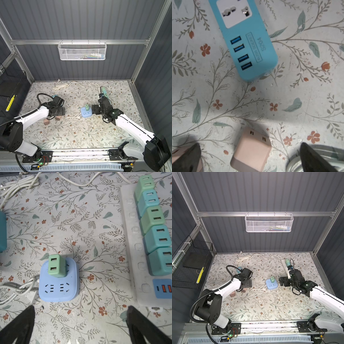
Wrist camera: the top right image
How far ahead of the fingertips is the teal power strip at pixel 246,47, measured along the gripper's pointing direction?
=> 7cm
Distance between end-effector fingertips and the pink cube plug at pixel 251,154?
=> 4cm
